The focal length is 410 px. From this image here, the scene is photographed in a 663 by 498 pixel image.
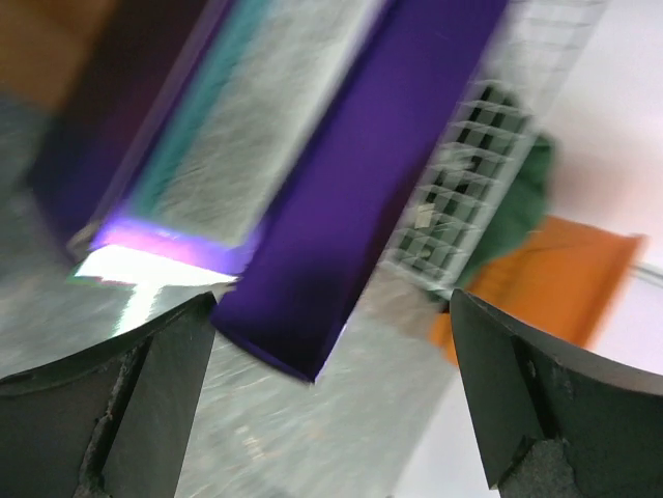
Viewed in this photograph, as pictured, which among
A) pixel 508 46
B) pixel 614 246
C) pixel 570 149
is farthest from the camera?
pixel 570 149

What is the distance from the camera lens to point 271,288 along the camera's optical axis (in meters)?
0.12

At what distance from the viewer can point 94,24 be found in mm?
104

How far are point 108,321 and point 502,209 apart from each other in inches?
11.26

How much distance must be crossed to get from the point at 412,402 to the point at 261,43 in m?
0.67

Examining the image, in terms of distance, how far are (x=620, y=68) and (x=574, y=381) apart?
37.8cm

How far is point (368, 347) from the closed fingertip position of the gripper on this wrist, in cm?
25.7

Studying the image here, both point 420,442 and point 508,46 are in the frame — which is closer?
point 508,46

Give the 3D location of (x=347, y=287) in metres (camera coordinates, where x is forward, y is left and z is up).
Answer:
(0.118, -0.003, -0.011)

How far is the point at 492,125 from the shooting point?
0.932ft

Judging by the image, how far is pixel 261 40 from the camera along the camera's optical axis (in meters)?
0.09

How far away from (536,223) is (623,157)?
216 millimetres

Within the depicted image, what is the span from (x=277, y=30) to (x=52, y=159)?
6.9 centimetres

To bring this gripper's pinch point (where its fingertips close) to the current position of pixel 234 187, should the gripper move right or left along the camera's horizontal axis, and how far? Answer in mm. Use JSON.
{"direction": "left", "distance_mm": 24}

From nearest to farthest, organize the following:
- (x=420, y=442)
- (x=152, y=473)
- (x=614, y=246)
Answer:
(x=152, y=473)
(x=614, y=246)
(x=420, y=442)

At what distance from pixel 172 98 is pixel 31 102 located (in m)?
0.05

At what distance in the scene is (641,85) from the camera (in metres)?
0.35

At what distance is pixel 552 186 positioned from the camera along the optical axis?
65.2cm

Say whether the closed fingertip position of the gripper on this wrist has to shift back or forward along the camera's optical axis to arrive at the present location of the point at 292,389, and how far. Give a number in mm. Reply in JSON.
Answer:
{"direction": "forward", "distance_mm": 155}

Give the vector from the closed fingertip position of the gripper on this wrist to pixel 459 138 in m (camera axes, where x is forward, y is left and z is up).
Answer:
(0.128, -0.085, 0.095)

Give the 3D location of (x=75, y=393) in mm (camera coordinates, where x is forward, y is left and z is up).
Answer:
(69, 45, -25)

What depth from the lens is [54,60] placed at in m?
0.10

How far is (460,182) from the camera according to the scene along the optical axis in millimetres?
278

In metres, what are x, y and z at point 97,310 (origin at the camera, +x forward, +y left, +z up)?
(0.149, 0.089, -0.022)

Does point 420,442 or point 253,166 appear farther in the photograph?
point 420,442

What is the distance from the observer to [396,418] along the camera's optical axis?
629 mm

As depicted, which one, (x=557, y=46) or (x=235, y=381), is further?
(x=557, y=46)
